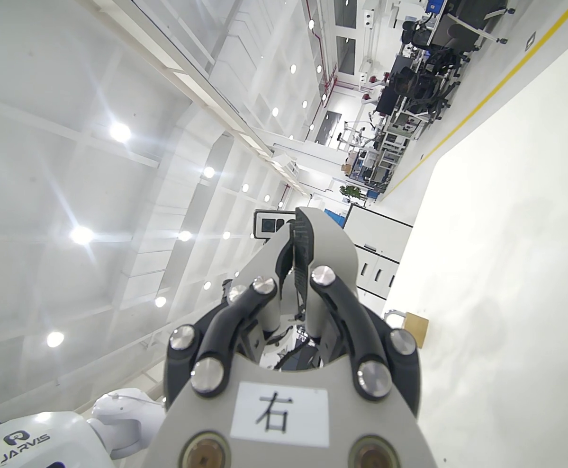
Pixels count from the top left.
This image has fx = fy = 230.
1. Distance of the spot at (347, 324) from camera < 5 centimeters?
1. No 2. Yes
1. No
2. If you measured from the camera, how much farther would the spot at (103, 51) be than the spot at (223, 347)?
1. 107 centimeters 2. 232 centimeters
2. 232 centimeters
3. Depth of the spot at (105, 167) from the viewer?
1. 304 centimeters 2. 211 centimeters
1. 304 centimeters
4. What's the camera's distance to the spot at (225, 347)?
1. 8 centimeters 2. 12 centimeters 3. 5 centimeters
1. 8 centimeters
